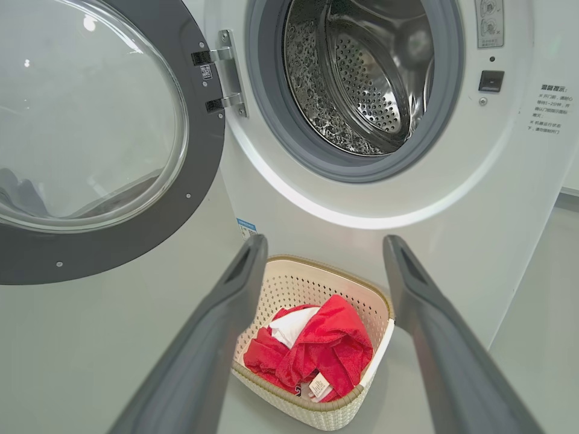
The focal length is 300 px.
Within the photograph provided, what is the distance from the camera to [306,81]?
748mm

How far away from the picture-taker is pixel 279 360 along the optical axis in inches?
18.62

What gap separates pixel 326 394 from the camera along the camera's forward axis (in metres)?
0.455

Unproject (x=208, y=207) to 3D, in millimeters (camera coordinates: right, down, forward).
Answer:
(-285, -35, 1077)

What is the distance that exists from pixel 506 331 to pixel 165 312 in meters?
0.733

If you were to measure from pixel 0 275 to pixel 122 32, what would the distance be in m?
0.323

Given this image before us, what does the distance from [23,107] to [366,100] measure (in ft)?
2.242

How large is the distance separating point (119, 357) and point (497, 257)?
71.0cm

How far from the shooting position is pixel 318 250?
58.9 cm

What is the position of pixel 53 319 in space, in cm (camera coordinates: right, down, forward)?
(-56.1, 24.3, 71.9)

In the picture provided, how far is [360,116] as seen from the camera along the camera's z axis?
802mm

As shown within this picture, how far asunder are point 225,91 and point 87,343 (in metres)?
0.599

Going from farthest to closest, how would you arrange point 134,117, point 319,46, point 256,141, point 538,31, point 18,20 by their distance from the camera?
point 319,46 > point 256,141 > point 134,117 > point 18,20 > point 538,31

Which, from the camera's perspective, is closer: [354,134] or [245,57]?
[245,57]

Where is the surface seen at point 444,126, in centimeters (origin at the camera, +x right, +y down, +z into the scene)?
(18.7, -11.1, 35.4)

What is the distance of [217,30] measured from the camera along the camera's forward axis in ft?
1.623

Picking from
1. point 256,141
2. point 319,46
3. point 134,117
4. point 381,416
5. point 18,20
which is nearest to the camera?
point 18,20

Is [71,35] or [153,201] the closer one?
[71,35]

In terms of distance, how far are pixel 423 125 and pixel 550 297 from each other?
53.6cm

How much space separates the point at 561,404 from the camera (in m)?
0.410

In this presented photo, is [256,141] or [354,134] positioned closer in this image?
[256,141]

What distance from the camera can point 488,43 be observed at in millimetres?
288

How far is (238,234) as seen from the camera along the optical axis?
910mm
